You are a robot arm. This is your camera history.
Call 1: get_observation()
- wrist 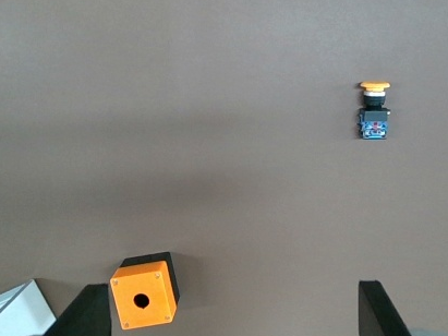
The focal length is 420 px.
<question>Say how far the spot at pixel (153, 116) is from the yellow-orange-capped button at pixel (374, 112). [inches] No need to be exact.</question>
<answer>12</answer>
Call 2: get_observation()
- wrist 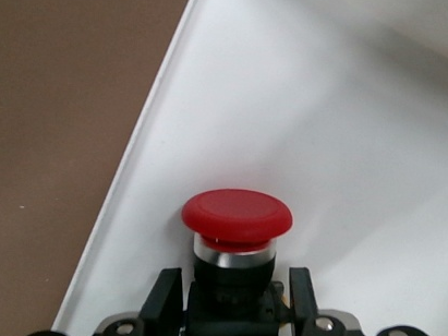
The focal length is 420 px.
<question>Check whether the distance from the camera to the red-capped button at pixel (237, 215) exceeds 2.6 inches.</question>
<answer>yes</answer>
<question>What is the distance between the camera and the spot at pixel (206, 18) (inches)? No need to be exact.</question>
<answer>6</answer>
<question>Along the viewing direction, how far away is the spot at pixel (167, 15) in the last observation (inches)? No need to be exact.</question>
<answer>11</answer>
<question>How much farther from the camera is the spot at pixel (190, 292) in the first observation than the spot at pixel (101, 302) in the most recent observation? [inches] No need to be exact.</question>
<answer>20</answer>
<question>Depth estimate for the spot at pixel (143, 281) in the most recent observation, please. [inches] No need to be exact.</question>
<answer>7</answer>
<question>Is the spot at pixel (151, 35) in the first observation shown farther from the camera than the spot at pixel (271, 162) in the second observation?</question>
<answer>yes</answer>
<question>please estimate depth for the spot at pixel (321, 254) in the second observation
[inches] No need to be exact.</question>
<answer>7</answer>
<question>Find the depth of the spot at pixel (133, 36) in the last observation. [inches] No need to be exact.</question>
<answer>11</answer>
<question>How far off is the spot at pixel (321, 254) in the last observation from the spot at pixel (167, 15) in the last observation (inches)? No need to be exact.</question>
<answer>8</answer>
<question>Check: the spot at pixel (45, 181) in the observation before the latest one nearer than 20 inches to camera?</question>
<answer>no</answer>
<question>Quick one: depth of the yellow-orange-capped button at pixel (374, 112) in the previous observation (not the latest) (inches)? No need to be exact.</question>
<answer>22</answer>
